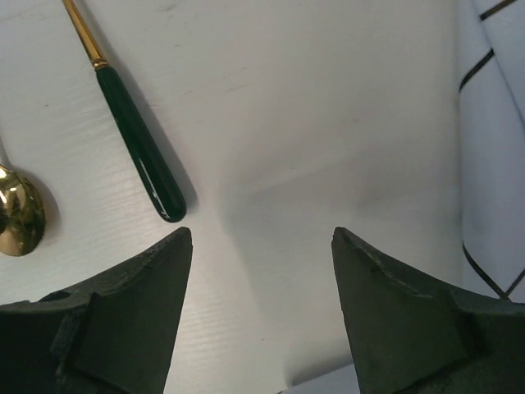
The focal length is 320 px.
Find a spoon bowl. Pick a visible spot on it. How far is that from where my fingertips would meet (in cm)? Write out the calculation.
Where the fingertips would meet: at (261, 233), depth ≈ 14.9 cm
Spoon bowl: at (18, 212), depth ≈ 16.7 cm
Forward = object depth - fingertip depth = 16.7 - 14.9 = 1.8 cm
Right of the fingertips ≈ -12.8 cm
Down from the fingertips ≈ -0.9 cm
Total distance = √(forward² + right² + down²) = √(1.8² + (-12.8)² + (-0.9)²) = 13.0 cm
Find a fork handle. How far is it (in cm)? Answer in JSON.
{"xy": [135, 148], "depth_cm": 15.9}
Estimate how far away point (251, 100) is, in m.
0.159
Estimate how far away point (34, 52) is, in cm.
16.7
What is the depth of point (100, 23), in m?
0.160
